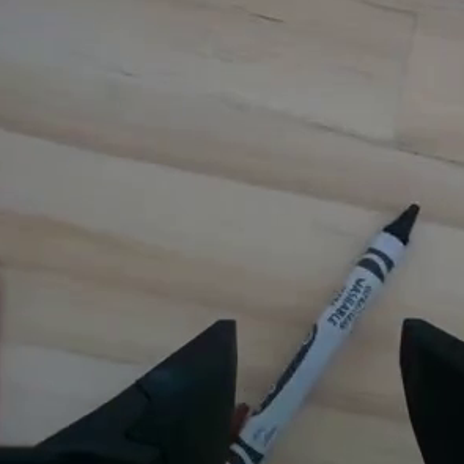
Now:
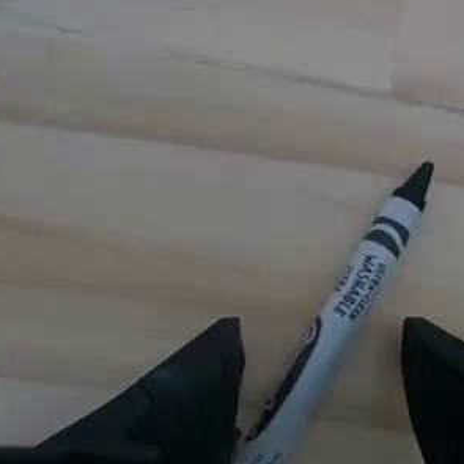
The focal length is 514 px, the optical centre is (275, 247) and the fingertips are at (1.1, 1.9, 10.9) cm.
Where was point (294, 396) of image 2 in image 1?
[292, 384]
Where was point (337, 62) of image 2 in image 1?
[350, 117]
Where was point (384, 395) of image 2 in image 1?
[369, 390]
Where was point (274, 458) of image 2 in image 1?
[272, 430]
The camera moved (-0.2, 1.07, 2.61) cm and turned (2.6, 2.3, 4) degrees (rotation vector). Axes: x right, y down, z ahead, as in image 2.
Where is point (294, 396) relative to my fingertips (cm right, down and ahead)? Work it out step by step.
Same point in image 1: (292, 384)
Lens distortion: small
Without the rotation = (292, 384) rotated by (-2.6, -2.3, -4) degrees = (282, 408)
Disparity in x = 282 - 294 = -12 px
Pixels from centre = 282 - 275 = 7 px
Depth = (focal length * move right - pixels from centre * move ahead) / disparity = (514 * (-0.2) - 7 * 2.61) / (-12) = (-102.8 - 18.27) / (-12) = -121.07 / (-12) = 10.1 cm
Right of the camera = (x - centre x) * depth / focal length = (294 - 275) * 10.1 / 514 = 0.4 cm
Down from the camera = (y - centre y) * depth / focal length = (396 - 247) * 10.1 / 514 = 2.9 cm
From the fingertips = (right, down, depth) - fingertips = (0.4, 2.9, 10.1) - (1.1, 1.9, 10.9) = (-0.7, 1.0, -0.8) cm
Between the fingers? yes
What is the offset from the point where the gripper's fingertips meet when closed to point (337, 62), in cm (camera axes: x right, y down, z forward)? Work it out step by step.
Same point in image 1: (350, 117)
Lens distortion: small
Without the rotation = (350, 117) rotated by (-2.6, -2.3, -4) degrees = (320, 138)
Disparity in y = 138 - 62 = 76 px
Pixels from centre = 138 - 247 = -109 px
Depth = (focal length * move down - pixels from centre * move ahead) / disparity = (514 * 1.07 - (-109) * 2.61) / 76 = (549.98 - (-284.49)) / 76 = 834.47 / 76 = 11.0 cm
Right of the camera = (x - centre x) * depth / focal length = (337 - 275) * 11.0 / 514 = 1.3 cm
Down from the camera = (y - centre y) * depth / focal length = (62 - 247) * 11.0 / 514 = -4.0 cm
From the fingertips = (right, down, depth) - fingertips = (1.3, -4.0, 11.0) - (1.1, 1.9, 10.9) = (0.2, -5.9, 0.1) cm
Between the fingers? no
